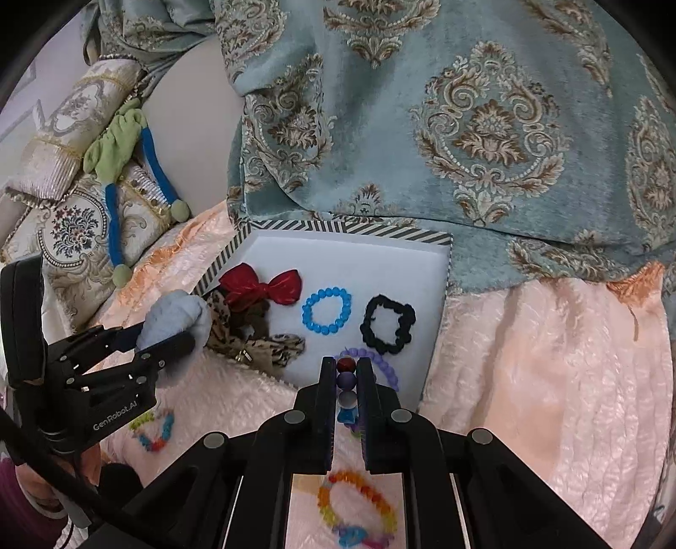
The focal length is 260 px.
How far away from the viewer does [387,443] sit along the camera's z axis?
2.64 inches

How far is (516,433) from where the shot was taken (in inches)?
6.64

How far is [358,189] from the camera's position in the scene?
37.5cm

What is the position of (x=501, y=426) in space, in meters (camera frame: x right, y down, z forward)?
(0.138, 0.109, 0.172)

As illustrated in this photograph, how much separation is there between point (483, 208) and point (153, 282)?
1.973 feet

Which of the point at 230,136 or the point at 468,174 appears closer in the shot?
the point at 468,174

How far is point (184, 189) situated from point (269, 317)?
0.632 m

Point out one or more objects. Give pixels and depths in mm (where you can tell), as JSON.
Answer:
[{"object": "green-and-blue plush toy", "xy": [111, 151]}, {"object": "full leopard-print scrunchie", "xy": [258, 342], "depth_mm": 275}, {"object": "whole red bow", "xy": [262, 287], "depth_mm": 318}, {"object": "rainbow bead bracelet", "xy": [359, 511]}, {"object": "purple bracelet", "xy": [380, 363]}]

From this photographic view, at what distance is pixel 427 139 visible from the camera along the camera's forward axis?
0.924ft

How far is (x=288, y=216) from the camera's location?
1.434 ft

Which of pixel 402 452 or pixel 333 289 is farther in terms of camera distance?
pixel 333 289

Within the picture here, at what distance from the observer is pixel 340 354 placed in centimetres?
26.4

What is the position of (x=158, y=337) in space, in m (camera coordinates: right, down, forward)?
(-0.140, 0.029, 0.163)

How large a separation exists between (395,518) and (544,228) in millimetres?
366

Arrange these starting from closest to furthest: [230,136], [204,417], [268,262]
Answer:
[204,417] → [268,262] → [230,136]

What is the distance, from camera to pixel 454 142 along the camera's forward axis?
0.874 ft

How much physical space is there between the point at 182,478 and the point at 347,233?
34.8cm

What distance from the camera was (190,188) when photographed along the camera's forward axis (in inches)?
25.08
